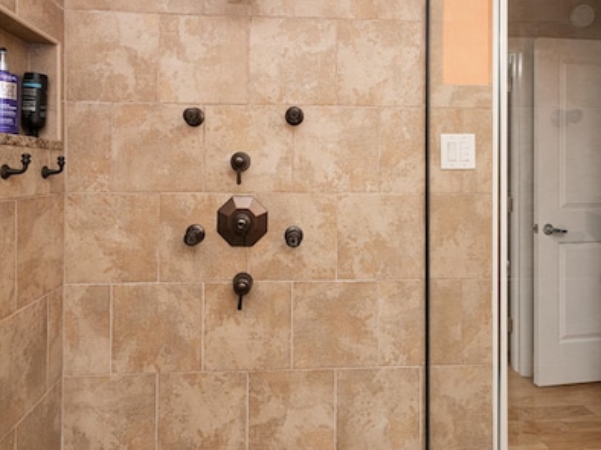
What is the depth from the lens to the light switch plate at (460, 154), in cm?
140.8
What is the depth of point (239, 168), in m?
1.427
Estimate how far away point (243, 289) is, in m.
1.410
